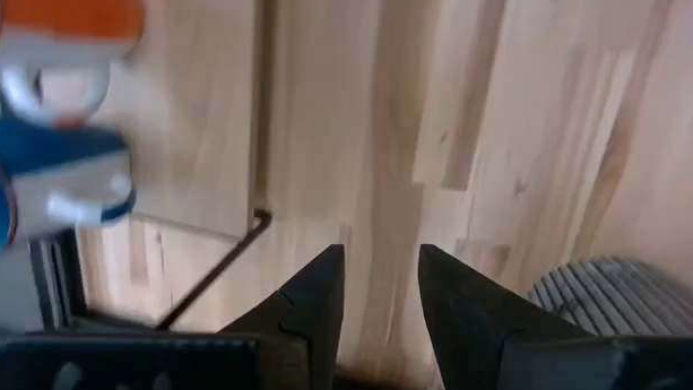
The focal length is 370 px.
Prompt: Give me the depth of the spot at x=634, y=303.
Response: 21.7 cm.

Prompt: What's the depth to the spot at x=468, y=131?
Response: 27.7 cm.

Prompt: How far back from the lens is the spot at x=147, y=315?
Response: 42.3 cm.

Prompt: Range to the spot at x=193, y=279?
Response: 38.9 cm.

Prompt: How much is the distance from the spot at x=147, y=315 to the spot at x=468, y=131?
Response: 40.1 cm.

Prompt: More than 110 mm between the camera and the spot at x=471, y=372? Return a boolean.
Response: False

